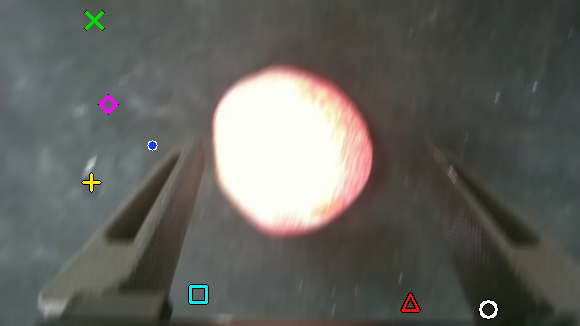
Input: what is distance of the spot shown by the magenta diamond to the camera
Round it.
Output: Depth: 0.16m.
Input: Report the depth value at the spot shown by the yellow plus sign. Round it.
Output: Depth: 0.18m.
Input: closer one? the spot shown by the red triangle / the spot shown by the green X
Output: The spot shown by the green X is nearer the lens.
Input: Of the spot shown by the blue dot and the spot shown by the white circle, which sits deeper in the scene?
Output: I'd go with the spot shown by the blue dot.
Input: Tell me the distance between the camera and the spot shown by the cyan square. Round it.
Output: Close to 0.22m.
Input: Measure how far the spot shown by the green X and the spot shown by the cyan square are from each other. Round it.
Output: Roughly 0.19m in a straight line.
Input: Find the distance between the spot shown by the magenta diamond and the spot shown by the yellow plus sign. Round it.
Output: Best guess: 0.05m.
